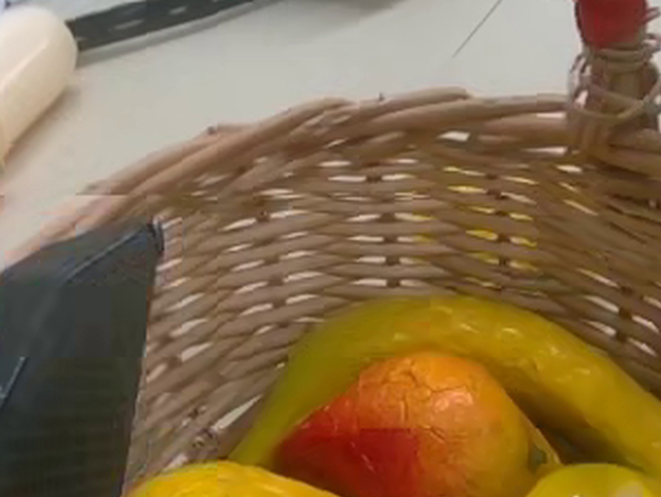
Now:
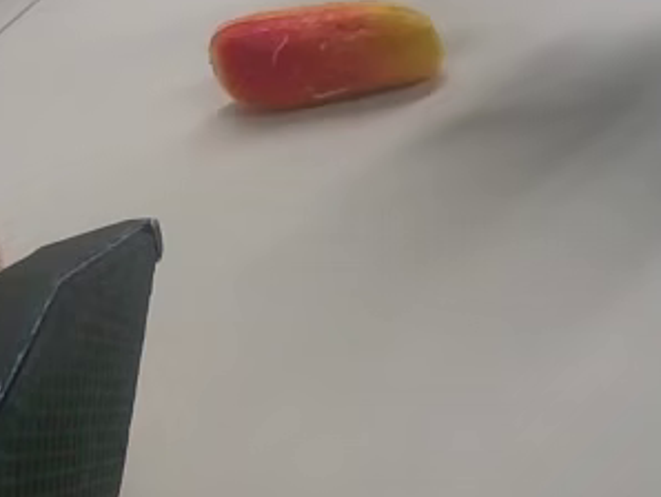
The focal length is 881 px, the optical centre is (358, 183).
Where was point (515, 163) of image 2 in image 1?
out of view
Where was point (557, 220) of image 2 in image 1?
out of view
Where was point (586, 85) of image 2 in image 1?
out of view
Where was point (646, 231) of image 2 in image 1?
out of view
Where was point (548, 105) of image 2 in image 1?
out of view
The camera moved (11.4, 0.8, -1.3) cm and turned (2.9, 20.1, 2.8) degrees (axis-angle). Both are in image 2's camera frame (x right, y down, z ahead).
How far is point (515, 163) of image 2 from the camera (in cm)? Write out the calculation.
Same point in image 1: out of view, so can't triangulate
Depth by eye ~ 37.7 cm
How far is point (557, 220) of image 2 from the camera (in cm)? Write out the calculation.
Same point in image 1: out of view, so can't triangulate
Depth by eye ~ 34.3 cm
